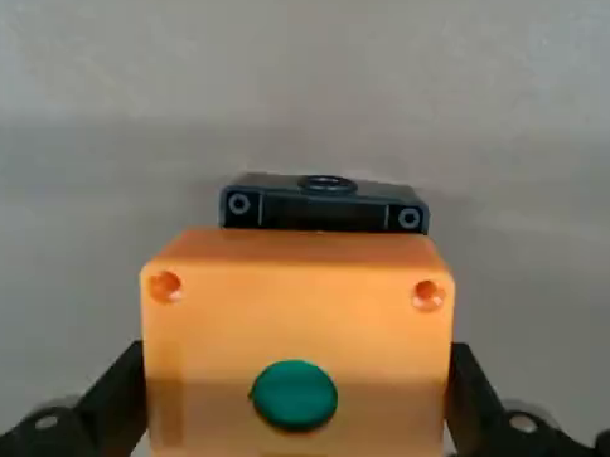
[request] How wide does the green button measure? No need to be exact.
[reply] 2 cm
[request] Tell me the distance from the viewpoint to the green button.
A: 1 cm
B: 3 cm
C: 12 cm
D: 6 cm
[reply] C
